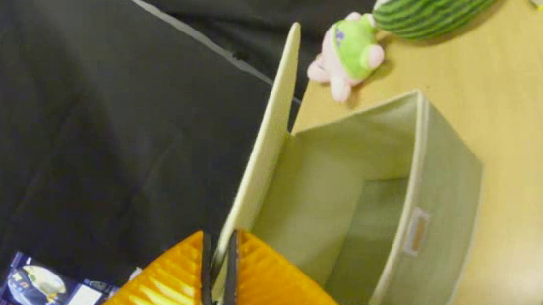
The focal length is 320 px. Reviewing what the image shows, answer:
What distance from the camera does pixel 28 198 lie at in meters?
0.765

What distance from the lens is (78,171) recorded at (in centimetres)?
84.2

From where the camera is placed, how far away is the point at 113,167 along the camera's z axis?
891 millimetres

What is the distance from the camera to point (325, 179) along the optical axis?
436 mm

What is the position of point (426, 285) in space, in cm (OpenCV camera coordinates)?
(14.2, 14.0, 23.1)

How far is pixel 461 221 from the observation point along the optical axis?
27.9 cm

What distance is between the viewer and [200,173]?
3.314 ft

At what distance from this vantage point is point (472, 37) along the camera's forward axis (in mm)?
438

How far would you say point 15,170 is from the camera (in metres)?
0.739

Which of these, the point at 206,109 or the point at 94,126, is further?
the point at 206,109

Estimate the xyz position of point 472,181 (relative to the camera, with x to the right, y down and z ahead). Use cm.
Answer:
(23.2, 4.9, 30.7)

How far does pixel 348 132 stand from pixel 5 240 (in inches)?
41.90

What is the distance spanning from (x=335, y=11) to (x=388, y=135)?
589 millimetres

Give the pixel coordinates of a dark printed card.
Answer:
[35, 296]

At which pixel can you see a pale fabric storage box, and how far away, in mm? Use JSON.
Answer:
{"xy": [444, 188], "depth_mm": 255}

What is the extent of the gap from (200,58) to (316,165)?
0.718 metres

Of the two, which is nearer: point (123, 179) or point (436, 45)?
point (436, 45)

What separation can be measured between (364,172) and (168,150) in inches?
26.70

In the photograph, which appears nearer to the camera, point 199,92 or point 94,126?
point 94,126

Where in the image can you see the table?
(522,79)
